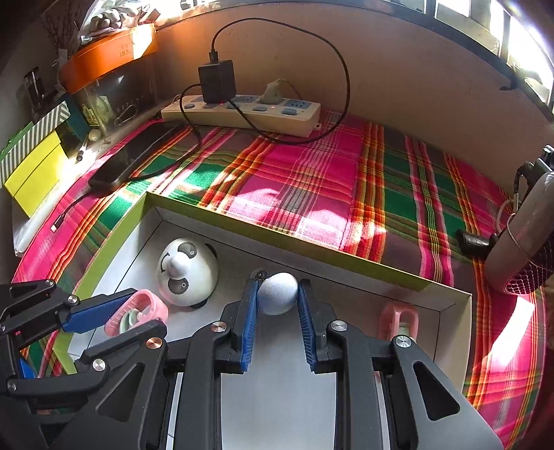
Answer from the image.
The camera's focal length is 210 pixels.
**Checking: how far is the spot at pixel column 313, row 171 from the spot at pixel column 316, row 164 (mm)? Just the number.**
13

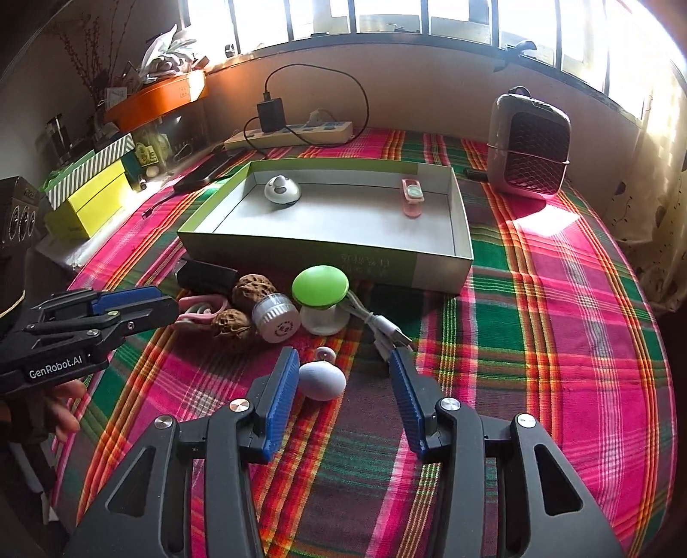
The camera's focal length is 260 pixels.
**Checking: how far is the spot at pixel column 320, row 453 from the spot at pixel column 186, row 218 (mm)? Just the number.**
309

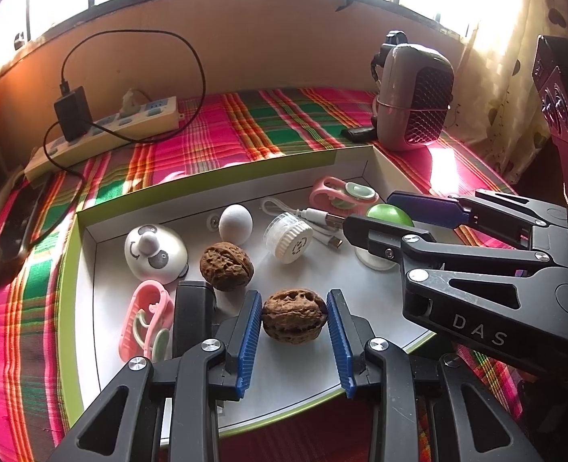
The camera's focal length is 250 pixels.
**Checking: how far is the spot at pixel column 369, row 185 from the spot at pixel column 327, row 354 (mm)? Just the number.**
150

